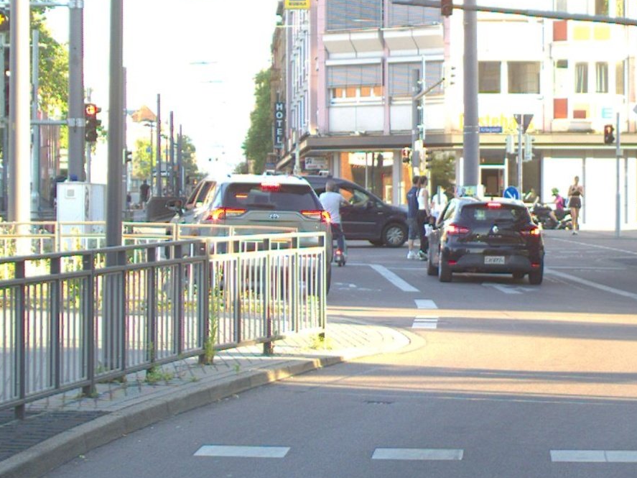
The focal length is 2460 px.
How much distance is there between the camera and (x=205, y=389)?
17.1m

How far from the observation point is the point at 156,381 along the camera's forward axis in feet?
57.1

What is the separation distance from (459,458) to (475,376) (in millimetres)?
5692

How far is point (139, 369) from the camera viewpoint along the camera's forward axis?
1648cm

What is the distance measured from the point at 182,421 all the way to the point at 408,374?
415 centimetres

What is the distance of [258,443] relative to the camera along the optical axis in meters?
14.8

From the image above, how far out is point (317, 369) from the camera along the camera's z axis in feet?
62.2

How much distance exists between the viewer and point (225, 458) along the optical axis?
13981 mm

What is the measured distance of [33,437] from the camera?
14.0 meters

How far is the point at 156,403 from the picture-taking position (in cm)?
1601

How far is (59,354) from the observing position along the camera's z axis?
582 inches

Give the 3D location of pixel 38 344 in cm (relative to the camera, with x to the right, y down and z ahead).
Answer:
(-163, 61, 1437)

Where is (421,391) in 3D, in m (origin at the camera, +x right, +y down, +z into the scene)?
(0.76, 1.12, 18.14)

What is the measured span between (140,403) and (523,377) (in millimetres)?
4724

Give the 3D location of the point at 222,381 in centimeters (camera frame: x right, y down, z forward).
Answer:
(-68, 101, 1764)

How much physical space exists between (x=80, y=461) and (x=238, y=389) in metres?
4.02

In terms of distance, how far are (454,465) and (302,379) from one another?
185 inches
